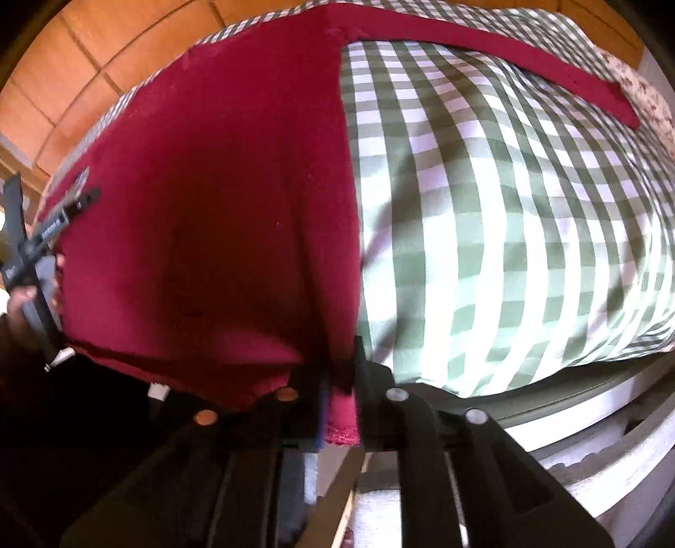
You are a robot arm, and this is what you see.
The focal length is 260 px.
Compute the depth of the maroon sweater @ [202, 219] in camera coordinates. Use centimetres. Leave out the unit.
13.7
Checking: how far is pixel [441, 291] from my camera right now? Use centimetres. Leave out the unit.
13.8
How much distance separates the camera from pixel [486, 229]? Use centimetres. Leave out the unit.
13.5
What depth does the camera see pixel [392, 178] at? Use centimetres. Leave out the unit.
15.2
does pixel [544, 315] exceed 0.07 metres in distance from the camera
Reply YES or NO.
YES
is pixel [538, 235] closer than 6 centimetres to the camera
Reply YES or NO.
NO
